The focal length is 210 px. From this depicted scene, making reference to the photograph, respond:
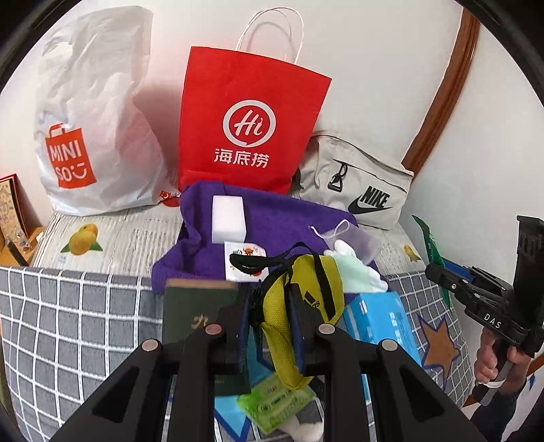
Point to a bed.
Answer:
[68, 326]

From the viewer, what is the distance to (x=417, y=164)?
1.894ft

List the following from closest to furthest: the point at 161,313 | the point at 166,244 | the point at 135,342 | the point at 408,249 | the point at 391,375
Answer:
the point at 391,375 < the point at 135,342 < the point at 161,313 < the point at 166,244 < the point at 408,249

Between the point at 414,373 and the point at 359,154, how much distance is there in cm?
44.5

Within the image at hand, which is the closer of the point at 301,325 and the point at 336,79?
the point at 301,325

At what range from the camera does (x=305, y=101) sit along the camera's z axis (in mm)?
285

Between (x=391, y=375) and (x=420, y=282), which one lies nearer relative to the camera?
(x=391, y=375)

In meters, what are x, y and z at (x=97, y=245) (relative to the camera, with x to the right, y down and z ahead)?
(-0.265, 0.014, 0.243)

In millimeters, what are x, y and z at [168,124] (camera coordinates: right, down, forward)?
(-205, -228, 348)

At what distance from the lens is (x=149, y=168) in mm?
284

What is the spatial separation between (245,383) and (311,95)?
0.39 meters

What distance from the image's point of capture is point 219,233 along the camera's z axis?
300 mm

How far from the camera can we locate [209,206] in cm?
34.7

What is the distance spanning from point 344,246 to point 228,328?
11.90 inches

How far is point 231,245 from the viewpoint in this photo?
0.31 meters

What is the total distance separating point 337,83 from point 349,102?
66mm

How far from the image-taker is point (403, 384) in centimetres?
4.1

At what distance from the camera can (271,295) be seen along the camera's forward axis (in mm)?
116
